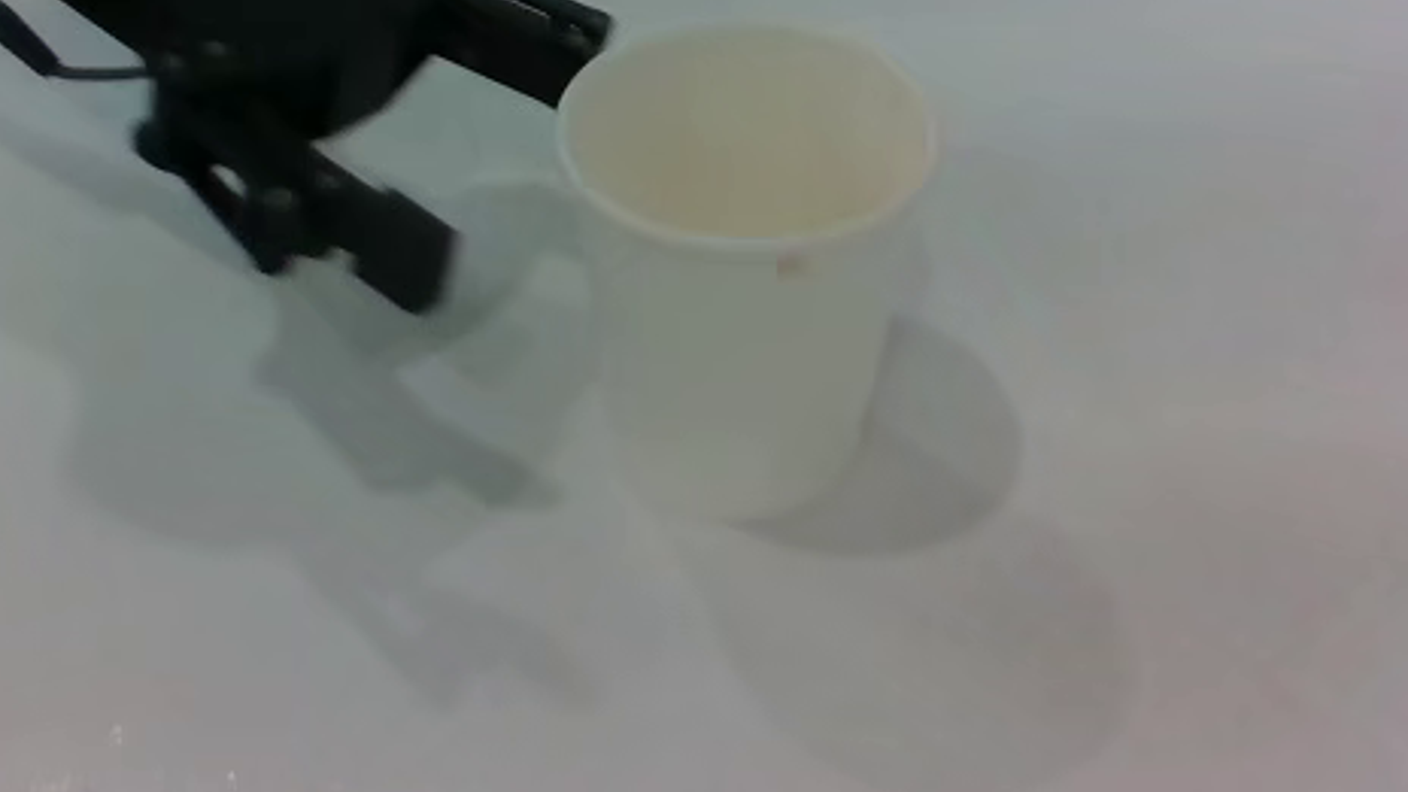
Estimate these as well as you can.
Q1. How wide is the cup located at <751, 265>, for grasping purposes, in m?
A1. about 0.057 metres

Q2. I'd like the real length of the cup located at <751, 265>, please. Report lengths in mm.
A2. about 106 millimetres

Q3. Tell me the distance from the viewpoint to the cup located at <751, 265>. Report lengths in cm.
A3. about 32.7 centimetres

